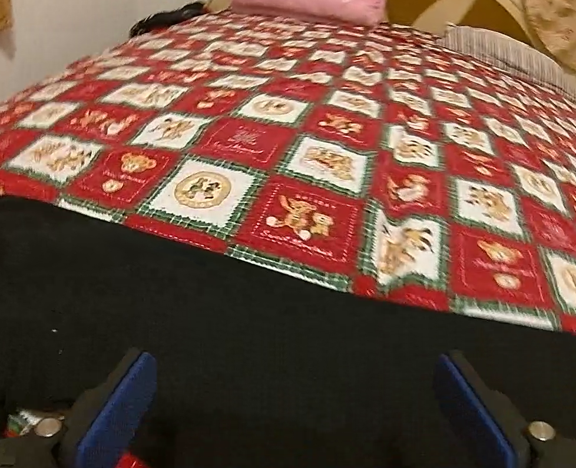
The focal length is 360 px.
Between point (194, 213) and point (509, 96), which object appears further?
point (509, 96)

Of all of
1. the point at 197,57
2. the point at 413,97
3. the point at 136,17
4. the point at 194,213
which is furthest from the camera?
the point at 136,17

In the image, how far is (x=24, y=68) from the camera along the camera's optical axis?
1139mm

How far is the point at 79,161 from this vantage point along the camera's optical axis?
0.342 m

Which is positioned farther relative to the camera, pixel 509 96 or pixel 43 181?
pixel 509 96

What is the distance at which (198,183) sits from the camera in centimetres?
31.7

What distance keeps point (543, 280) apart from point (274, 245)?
0.216 meters

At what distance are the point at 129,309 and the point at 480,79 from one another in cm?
88.4

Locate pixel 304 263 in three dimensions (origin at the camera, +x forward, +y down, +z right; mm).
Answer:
(250, 20, 11)

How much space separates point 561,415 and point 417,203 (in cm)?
21.7

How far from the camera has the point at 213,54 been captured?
67.6cm

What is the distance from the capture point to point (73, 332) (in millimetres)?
185

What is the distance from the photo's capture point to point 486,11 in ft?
4.187

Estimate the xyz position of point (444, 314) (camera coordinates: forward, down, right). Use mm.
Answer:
(207, 49, 97)

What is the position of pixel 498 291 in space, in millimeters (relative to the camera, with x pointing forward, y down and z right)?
(229, 40, 152)

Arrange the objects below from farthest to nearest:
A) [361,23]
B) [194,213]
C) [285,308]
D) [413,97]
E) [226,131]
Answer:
1. [361,23]
2. [413,97]
3. [226,131]
4. [194,213]
5. [285,308]

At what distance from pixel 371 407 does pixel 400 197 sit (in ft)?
0.683

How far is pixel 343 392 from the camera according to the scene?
0.167 meters

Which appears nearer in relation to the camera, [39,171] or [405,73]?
[39,171]

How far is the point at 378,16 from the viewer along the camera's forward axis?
119.7 cm

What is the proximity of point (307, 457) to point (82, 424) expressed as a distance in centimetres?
10.7

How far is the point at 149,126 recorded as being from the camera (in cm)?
40.2

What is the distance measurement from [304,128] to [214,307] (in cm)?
26.9
